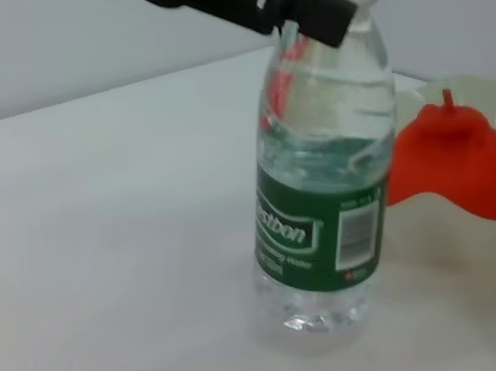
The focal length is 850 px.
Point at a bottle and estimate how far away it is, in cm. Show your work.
Location: (328, 99)
Opposite edges: (258, 131), (392, 141)
Size in pixels = √((392 - 258)² + (141 - 131)²) = 134 px
True size ≈ 5.9 cm
Distance = focal length · true size / size in pixels = 850 · 5.9 / 134 = 37.4 cm
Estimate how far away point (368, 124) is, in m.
0.37
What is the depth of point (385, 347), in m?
0.41
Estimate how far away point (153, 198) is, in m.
0.63
